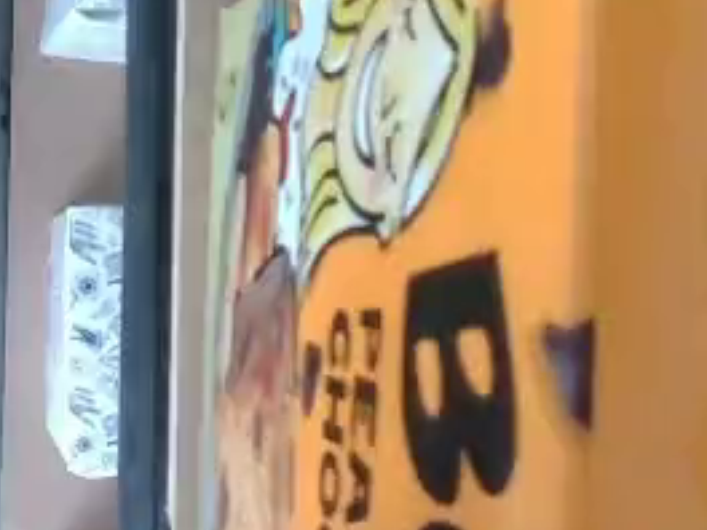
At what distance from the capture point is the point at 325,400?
0.176m

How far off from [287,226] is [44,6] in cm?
72.7

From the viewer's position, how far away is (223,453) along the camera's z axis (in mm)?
236

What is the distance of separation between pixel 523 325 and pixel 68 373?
615 mm

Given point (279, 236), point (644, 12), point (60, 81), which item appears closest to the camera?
point (644, 12)

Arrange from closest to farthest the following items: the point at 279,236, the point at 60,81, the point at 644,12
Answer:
the point at 644,12 → the point at 279,236 → the point at 60,81

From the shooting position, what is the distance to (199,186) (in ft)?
0.865

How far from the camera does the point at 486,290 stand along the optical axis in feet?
0.440

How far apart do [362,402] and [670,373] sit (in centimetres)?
4.6

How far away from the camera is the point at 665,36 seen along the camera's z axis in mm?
123

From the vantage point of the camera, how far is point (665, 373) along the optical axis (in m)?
0.123

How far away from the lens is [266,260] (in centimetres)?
21.1

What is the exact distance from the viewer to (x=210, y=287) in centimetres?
25.3

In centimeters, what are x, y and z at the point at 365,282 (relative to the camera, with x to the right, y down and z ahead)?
(0.1, 0.2, 16.5)

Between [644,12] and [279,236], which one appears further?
[279,236]

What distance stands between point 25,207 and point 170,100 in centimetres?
63.9

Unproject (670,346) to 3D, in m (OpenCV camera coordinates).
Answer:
(0.023, 0.006, 0.123)

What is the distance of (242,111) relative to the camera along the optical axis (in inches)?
9.26

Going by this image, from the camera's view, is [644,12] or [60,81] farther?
[60,81]

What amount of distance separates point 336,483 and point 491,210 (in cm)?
4.6

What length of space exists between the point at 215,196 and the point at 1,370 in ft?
2.442

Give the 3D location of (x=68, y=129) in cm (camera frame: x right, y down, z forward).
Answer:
(-16.1, -7.6, 90.0)
